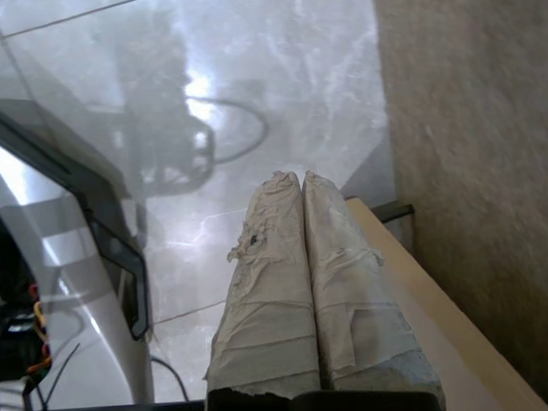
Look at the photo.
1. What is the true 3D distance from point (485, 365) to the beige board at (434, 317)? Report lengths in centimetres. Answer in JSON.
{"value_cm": 8.2}
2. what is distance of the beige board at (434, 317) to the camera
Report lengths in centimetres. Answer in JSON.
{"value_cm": 51.8}
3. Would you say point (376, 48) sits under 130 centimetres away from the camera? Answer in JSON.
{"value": true}
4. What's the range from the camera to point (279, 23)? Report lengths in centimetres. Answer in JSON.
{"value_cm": 62.5}
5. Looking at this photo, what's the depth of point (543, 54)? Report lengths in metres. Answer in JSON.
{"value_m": 0.380}
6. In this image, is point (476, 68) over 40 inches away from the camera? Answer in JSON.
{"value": false}
